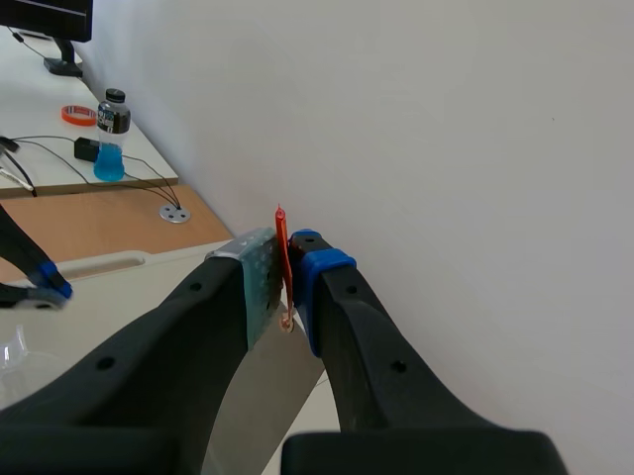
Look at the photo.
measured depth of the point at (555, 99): 18 in.
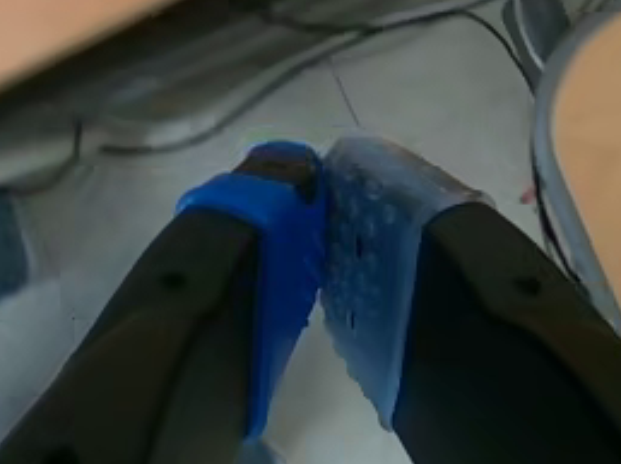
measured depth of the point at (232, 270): 4 in.
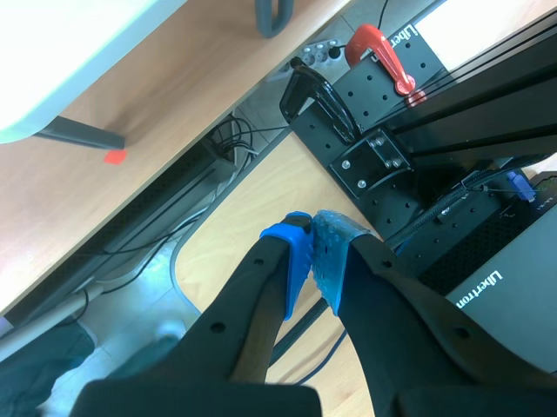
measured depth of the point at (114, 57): 9 in.
